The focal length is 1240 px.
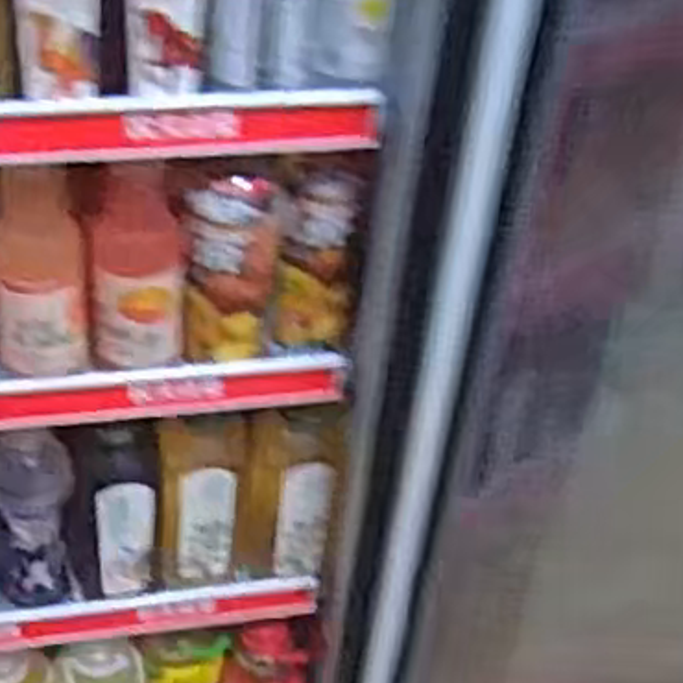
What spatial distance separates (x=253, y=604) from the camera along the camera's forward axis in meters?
1.131

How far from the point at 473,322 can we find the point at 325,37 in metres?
0.206

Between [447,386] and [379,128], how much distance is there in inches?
7.10

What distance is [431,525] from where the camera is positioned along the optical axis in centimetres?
94.7

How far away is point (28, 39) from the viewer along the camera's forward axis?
74.1 centimetres

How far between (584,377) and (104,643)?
0.515 m

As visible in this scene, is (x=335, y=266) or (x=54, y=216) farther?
(x=335, y=266)

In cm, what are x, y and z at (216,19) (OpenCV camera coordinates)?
(-7.6, -19.4, 76.8)

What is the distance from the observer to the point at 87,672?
1151 mm

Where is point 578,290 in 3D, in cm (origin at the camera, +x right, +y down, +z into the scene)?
(21.2, -4.4, 113.4)

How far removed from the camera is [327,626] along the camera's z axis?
1126mm

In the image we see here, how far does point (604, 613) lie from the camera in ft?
4.082

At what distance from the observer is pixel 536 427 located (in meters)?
1.200

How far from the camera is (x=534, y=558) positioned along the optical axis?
1.231 metres

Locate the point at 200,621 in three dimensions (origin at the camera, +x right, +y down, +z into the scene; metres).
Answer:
(-0.131, 0.259, 1.127)

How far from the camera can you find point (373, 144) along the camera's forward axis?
0.855 m

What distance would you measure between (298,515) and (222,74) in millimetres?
444

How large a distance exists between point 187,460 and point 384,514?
17.9cm

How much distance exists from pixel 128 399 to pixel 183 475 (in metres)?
0.128
